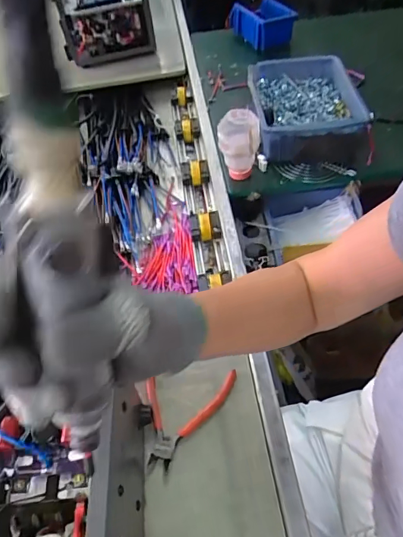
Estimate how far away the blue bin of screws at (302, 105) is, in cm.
81.7
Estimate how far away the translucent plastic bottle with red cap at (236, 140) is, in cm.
73.7
